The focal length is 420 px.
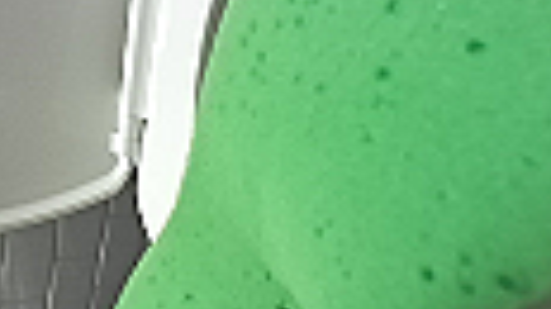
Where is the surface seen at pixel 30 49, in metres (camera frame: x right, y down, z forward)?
(-0.199, -0.085, 0.330)

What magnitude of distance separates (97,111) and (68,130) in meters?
0.029

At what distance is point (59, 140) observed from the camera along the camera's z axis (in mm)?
350

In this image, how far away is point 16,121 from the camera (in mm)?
338

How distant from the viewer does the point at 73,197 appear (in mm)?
365

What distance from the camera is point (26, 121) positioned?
34.0 cm

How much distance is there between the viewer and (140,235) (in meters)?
0.806

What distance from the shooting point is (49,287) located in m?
0.733

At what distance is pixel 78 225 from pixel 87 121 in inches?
17.07

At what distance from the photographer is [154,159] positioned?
0.345 metres

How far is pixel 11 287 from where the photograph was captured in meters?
0.690

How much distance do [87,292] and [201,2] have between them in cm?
69.3

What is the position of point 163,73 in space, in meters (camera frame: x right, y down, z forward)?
(-0.089, -0.065, 0.330)

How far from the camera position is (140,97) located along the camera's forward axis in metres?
0.346

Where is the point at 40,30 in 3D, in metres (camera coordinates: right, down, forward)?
(-0.190, -0.100, 0.329)

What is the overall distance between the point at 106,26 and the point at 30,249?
0.513m
